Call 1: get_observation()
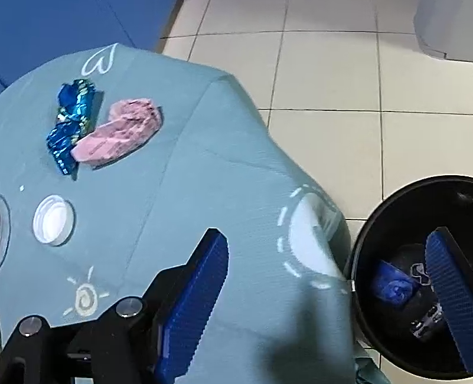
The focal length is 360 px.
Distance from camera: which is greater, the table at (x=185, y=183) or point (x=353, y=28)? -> Point (x=353, y=28) lies farther out.
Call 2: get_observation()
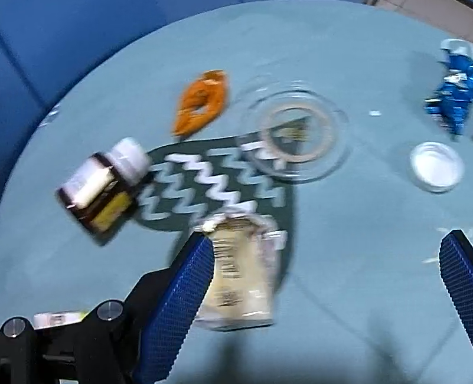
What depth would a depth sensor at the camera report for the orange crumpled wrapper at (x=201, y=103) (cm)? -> That's 29.9 cm.
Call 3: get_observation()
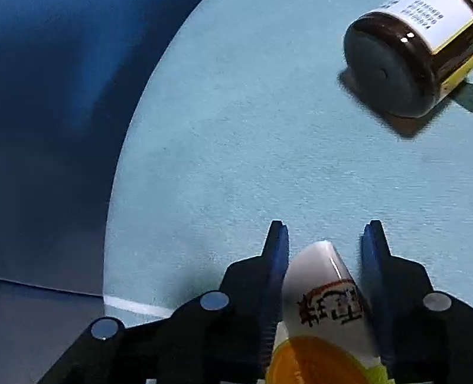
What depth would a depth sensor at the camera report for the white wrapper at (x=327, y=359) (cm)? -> I'd say 10.8 cm.
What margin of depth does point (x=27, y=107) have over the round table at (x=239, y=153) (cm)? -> 3.0 cm more distance.
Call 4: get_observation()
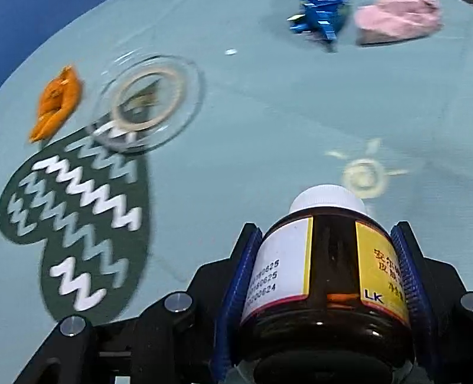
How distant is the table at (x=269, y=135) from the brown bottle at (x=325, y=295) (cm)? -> They're about 14.7 cm apart.
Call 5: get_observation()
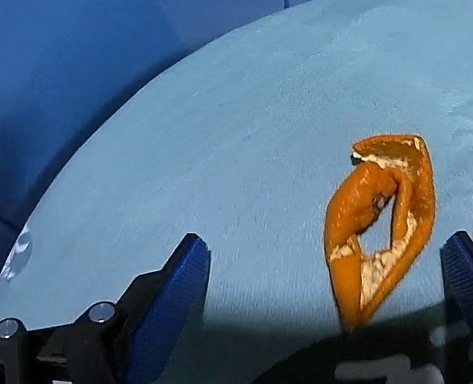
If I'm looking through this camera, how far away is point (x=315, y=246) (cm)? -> It's roughly 13.2 cm from the lens.
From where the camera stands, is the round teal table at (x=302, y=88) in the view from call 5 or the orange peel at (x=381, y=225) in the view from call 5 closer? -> The orange peel is closer.
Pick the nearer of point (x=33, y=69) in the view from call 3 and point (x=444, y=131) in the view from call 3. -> The closer one is point (x=444, y=131) in the view from call 3.
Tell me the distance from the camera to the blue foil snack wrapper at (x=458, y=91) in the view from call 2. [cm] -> The camera is 25.9 cm from the blue foil snack wrapper at (x=458, y=91) in the view from call 2.
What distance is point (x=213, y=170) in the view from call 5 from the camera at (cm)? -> 15.8 cm, roughly.
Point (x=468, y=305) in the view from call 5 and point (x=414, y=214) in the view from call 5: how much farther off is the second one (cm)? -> Around 3.2 cm deeper.
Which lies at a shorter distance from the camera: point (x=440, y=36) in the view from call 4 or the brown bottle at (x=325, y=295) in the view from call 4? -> The brown bottle at (x=325, y=295) in the view from call 4 is the nearer one.
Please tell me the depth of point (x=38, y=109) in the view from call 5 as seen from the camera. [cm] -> Maybe 19.4 cm.
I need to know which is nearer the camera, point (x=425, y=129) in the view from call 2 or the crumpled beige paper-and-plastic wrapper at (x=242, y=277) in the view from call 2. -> The crumpled beige paper-and-plastic wrapper at (x=242, y=277) in the view from call 2, I think.
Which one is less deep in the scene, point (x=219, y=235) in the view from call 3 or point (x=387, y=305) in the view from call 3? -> Point (x=387, y=305) in the view from call 3 is closer to the camera.
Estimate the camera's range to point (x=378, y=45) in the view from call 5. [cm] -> 17.2 cm from the camera.
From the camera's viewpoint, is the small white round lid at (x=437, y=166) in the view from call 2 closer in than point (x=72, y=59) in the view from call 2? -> yes
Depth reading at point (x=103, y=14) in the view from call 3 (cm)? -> Around 19.5 cm.
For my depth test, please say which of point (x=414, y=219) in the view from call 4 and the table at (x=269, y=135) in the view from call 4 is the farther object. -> Looks like the table at (x=269, y=135) in the view from call 4.
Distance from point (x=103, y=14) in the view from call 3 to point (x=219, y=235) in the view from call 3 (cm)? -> Around 15.2 cm, point to point.
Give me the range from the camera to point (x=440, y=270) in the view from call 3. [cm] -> About 11.9 cm from the camera.
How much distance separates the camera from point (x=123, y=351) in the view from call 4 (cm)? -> Close to 7.7 cm.
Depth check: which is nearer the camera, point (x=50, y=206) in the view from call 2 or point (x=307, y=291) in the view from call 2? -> Point (x=307, y=291) in the view from call 2, I think.
